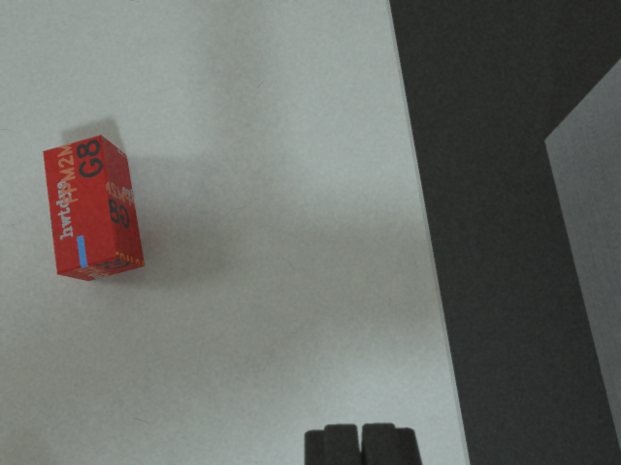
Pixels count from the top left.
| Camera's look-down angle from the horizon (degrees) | 76 |
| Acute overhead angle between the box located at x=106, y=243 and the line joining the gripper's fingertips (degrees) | 77 |
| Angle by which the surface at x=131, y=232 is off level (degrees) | 90 |
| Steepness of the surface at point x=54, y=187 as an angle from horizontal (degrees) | 0 |
